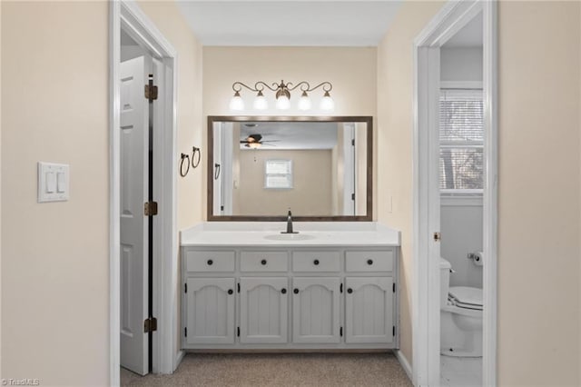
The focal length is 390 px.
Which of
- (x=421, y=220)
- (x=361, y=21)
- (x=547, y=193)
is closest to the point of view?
(x=547, y=193)

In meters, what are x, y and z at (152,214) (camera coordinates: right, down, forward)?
(-0.86, 0.13, 2.41)

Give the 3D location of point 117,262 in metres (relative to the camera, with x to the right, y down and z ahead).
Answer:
(-0.68, 0.27, 1.53)

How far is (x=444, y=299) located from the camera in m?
2.71

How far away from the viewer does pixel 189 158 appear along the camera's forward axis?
278 centimetres

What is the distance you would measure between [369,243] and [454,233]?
3.43ft

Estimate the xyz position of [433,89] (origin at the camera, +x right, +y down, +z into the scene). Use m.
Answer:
(0.82, -0.59, 2.22)

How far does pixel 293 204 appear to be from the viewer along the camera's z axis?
321 cm

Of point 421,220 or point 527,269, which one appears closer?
point 527,269

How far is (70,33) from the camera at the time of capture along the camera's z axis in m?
1.25

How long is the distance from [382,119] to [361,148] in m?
0.30

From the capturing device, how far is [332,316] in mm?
2635

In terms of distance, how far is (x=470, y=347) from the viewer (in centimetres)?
277

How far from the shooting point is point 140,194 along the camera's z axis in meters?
2.36

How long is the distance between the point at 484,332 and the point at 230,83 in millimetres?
2536

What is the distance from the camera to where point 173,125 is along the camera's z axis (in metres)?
2.41

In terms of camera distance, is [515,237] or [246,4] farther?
[246,4]

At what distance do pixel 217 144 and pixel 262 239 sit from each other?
912mm

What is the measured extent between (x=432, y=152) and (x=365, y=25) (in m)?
1.15

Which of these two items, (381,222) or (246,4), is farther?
(381,222)

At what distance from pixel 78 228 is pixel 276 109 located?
7.06 ft

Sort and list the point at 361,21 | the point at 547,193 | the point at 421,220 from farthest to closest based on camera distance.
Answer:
the point at 361,21
the point at 421,220
the point at 547,193

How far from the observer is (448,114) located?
10.6 feet
